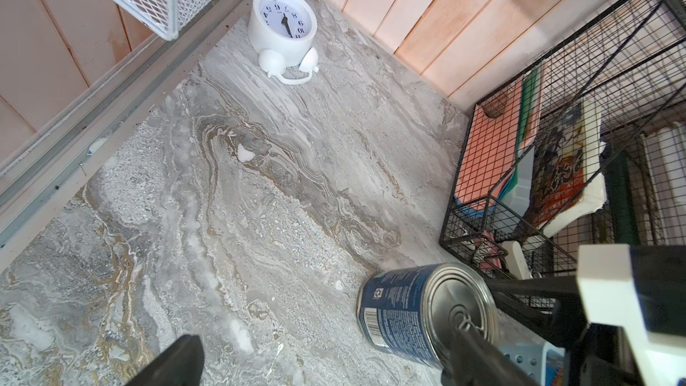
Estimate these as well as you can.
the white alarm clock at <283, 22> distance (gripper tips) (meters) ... 0.368
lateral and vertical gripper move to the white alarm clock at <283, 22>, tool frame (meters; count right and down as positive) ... (-0.058, -0.115)
